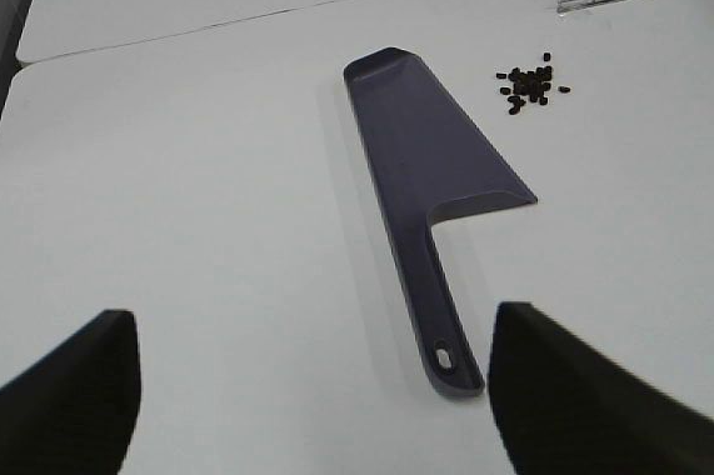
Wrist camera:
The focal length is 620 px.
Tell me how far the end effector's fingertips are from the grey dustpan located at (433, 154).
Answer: ~380 millimetres
